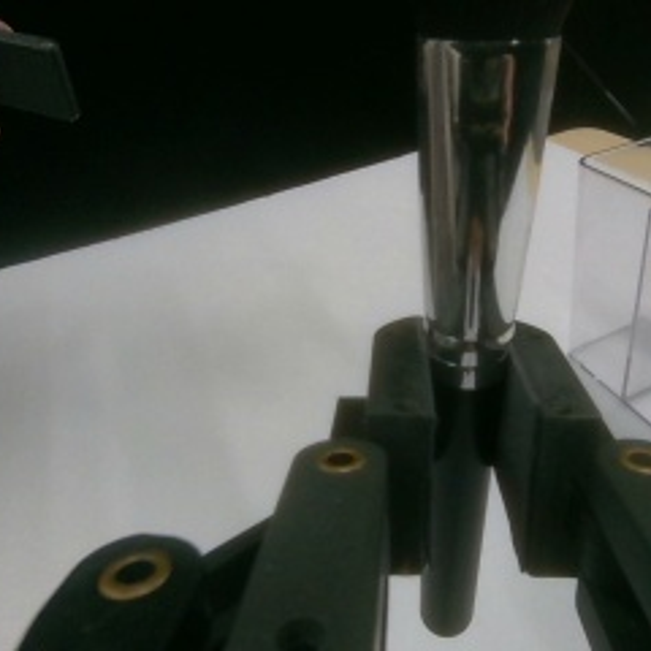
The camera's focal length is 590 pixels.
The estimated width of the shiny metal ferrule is 12 mm.
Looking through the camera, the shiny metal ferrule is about 56 mm away.
